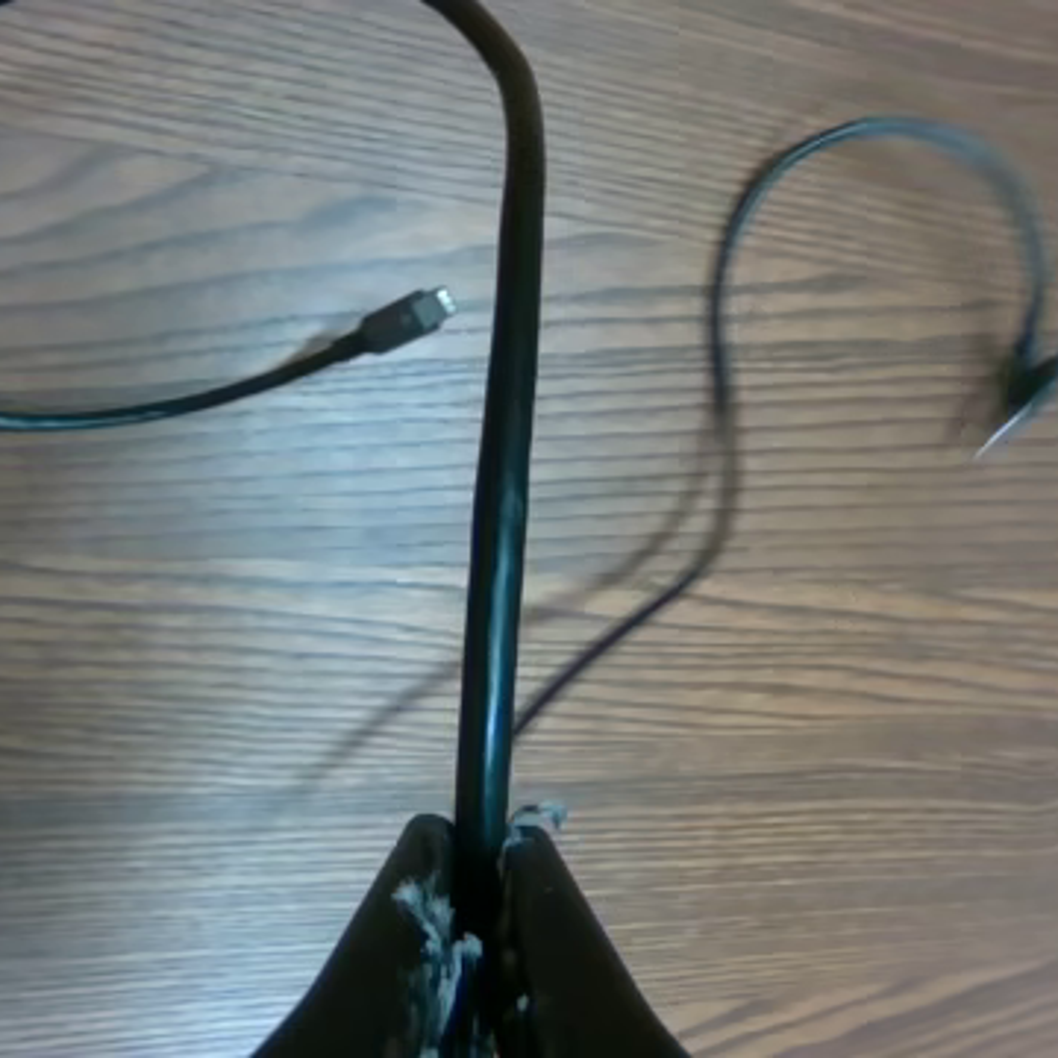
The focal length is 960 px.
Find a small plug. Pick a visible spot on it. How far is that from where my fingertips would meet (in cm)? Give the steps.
Where the fingertips would meet: at (484, 868), depth: about 9.5 cm
Small plug: at (395, 324), depth: about 30.7 cm
Forward = object depth - fingertip depth = 30.7 - 9.5 = 21.2 cm
Right of the fingertips: about -3.1 cm
Down from the fingertips: about -10.0 cm
Total distance = sqrt(forward^2 + right^2 + down^2) = sqrt(21.2^2 + (-3.1)^2 + (-10.0)^2) = 23.6 cm
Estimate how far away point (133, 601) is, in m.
0.29
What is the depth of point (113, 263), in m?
0.28
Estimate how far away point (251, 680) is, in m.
0.30
